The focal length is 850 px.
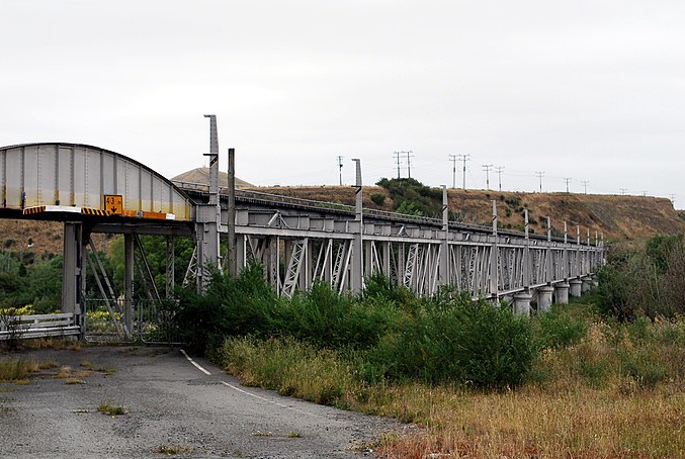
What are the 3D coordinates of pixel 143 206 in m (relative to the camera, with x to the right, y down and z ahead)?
(-6.84, -0.78, 28.89)

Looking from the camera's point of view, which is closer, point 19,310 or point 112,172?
point 112,172

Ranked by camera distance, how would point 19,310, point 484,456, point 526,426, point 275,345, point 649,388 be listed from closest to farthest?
point 484,456
point 526,426
point 649,388
point 275,345
point 19,310

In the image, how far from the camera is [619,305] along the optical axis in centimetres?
4506

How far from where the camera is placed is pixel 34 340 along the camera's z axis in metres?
29.1

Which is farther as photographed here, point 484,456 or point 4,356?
point 4,356

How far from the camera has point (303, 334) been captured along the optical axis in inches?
893

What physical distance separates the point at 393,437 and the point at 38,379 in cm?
1148

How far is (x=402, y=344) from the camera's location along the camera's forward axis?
780 inches

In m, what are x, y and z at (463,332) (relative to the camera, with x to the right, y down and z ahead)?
(2.70, 2.28, 18.97)

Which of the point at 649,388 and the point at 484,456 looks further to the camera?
the point at 649,388

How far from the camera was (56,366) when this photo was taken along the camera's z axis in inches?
916

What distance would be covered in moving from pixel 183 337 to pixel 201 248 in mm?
3876

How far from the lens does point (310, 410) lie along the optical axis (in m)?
16.1

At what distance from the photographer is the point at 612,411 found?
45.6ft

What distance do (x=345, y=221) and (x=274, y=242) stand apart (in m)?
3.52

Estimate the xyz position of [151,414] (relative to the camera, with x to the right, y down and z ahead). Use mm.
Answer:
(-3502, 3382, 15464)

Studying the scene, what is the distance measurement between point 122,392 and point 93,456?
6.90 metres

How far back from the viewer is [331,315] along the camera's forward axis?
2288cm

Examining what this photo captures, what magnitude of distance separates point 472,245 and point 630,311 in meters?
19.7

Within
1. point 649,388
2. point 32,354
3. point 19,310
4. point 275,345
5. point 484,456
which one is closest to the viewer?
point 484,456

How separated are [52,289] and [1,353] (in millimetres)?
42862

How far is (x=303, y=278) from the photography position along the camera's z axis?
128ft
